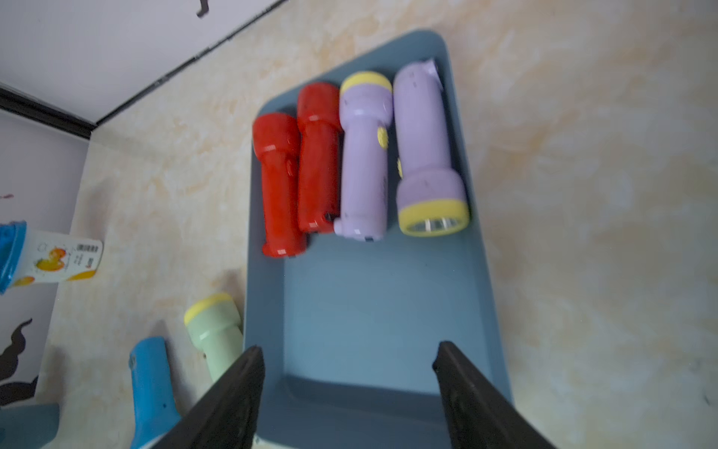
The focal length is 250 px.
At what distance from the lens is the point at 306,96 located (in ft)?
0.732

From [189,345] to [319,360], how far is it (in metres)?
0.180

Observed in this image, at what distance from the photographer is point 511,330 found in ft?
0.536

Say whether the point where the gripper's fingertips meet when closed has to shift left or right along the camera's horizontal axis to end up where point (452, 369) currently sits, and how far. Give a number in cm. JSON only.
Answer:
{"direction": "right", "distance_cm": 3.3}

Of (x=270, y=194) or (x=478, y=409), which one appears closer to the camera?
(x=478, y=409)

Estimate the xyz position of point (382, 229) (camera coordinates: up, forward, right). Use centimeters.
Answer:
(-0.8, 19.3, 2.4)

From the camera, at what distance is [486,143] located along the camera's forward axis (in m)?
0.192

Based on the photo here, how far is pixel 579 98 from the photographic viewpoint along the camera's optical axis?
17.1 centimetres

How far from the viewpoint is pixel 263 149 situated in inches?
9.08

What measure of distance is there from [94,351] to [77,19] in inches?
18.92

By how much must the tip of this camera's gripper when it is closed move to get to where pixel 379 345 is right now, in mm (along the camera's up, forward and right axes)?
(-43, 102, 22)

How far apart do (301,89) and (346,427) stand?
260 millimetres

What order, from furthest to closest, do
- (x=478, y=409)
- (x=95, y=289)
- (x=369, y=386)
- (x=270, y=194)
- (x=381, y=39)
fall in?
(x=95, y=289) > (x=381, y=39) > (x=270, y=194) > (x=369, y=386) > (x=478, y=409)

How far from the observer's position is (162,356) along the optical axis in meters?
0.297

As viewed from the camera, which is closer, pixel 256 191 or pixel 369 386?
pixel 369 386

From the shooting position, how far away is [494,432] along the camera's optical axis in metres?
0.060

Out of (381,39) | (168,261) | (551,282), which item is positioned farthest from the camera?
(168,261)

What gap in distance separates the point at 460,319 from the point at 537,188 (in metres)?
0.099

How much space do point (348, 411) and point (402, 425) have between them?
44 millimetres

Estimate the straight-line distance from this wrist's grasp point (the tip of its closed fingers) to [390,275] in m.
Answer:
0.113

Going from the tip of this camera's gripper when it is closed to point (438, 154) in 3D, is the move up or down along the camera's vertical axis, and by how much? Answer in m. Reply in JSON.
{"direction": "up", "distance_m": 0.091}

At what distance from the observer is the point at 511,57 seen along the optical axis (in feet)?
0.642

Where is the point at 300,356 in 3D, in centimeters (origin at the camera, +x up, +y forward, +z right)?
(-11.6, 22.6, -4.5)

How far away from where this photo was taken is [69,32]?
0.410 m

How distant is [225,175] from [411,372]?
0.296 metres

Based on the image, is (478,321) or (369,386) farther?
(369,386)

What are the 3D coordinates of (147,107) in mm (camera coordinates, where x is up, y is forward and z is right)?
(193, 472, -382)
